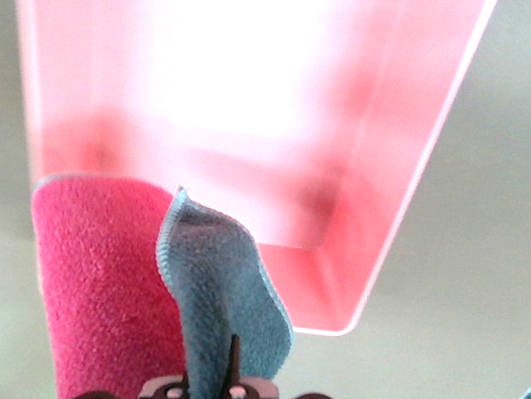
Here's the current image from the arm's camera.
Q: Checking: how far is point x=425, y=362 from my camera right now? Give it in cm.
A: Roughly 53.1cm
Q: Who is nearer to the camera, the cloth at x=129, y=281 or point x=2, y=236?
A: The cloth at x=129, y=281
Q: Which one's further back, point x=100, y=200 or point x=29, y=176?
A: Point x=29, y=176
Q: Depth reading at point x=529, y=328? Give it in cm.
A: Roughly 51.2cm
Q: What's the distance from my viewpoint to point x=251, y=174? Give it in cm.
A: Roughly 38.7cm
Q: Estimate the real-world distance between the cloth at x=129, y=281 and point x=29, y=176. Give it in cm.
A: Roughly 25.3cm
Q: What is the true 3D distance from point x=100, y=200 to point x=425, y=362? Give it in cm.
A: Roughly 46.6cm
